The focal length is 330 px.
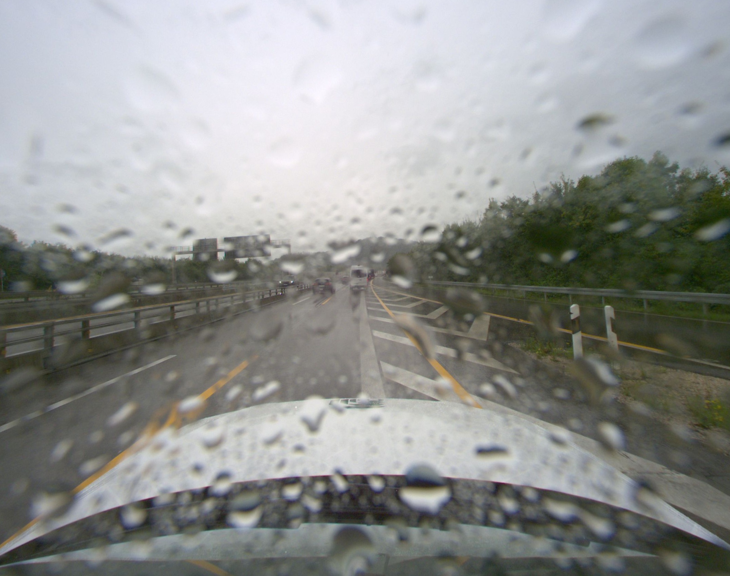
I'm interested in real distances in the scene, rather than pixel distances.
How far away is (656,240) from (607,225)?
2.55 m

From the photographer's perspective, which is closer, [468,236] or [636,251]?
[636,251]

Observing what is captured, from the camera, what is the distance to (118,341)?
6.91m

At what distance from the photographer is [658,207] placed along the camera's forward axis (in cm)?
2043

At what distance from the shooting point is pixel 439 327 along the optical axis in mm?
9735

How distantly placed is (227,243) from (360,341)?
63523 mm

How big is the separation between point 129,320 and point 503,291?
74.7 feet

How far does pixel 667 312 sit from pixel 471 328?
8.88m

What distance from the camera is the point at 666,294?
1286 cm

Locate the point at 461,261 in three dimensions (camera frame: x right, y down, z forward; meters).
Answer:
(11.04, -3.07, 38.62)

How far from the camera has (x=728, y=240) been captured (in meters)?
13.9

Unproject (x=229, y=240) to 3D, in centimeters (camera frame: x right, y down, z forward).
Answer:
(-2682, -934, 6434)

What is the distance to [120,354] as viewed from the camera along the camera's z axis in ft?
23.5

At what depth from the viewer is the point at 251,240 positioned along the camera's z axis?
6456cm

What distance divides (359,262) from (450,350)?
89.6 ft

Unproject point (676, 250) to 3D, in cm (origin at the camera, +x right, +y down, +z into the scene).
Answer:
(1479, -181, 1641)

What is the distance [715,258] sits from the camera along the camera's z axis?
14.0 meters

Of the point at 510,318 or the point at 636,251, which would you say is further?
the point at 636,251

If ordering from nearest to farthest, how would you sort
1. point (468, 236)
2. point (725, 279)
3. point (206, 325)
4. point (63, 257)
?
point (206, 325) → point (725, 279) → point (468, 236) → point (63, 257)

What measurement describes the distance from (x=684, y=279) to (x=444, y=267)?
107 ft

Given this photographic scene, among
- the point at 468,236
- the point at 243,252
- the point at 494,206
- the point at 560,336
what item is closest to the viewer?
the point at 560,336

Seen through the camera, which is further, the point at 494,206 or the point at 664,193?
the point at 494,206

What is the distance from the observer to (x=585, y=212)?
2210 centimetres
